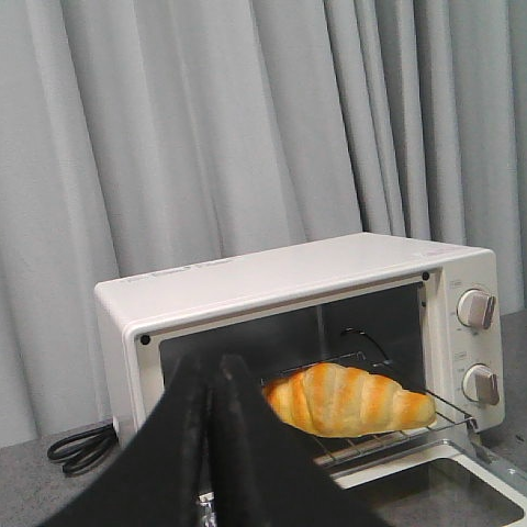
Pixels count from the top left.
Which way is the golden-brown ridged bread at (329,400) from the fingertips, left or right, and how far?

It's 0.105 m to the right.

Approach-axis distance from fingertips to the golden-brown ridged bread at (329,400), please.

The golden-brown ridged bread at (329,400): 0.280 m.

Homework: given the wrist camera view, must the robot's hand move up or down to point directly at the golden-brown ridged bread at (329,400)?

Down.

